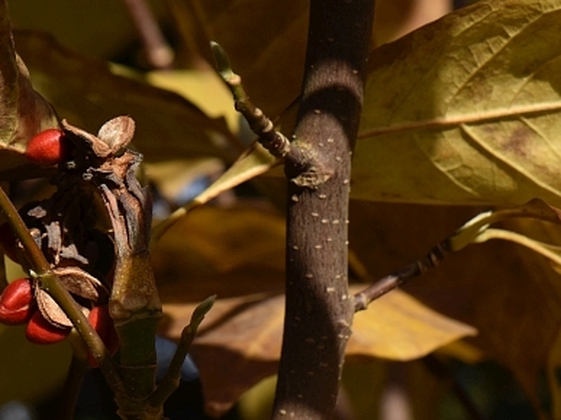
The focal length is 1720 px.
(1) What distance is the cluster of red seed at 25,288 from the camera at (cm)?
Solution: About 36.5 cm
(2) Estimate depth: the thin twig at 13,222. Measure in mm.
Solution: About 345 mm
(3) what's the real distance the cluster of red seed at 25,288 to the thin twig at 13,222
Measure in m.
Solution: About 0.024 m
